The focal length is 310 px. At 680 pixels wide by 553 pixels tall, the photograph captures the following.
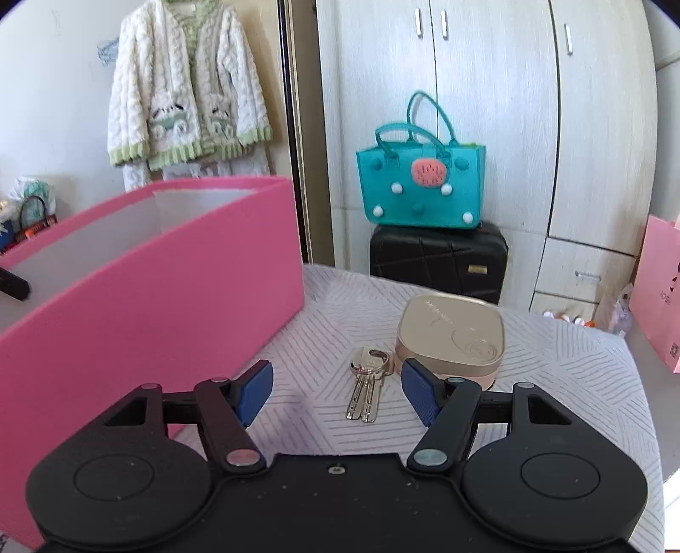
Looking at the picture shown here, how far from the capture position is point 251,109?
0.919 metres

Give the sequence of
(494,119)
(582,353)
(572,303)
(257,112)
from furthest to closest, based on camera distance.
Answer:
(257,112), (572,303), (494,119), (582,353)

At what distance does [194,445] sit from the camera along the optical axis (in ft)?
0.471

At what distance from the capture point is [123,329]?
0.118m

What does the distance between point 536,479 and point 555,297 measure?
3.434ft

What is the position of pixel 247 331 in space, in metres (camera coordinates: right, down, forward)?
(-0.059, 0.024, 0.204)

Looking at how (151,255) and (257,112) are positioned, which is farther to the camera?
(257,112)

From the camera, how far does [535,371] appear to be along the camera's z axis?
0.612 feet

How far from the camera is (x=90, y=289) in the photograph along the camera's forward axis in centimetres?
10.0

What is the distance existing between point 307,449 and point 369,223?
0.917 m

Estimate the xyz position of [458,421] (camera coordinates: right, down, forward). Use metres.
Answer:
(0.030, 0.031, 0.068)

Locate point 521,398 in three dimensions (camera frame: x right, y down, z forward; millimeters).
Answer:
(53, 30, 76)

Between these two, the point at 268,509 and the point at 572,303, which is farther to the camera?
the point at 572,303

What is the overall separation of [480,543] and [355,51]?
102.6cm

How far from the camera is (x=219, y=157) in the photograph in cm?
94.7

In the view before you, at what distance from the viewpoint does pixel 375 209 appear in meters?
0.786

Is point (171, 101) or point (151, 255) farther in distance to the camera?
point (171, 101)

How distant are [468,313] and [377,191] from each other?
61.1 centimetres

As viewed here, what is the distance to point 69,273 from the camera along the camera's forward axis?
0.755 feet

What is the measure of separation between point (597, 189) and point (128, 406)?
1024 mm

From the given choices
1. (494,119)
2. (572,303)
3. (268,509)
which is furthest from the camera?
(572,303)

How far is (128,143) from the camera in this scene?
2.242 ft

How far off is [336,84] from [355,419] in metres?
0.952
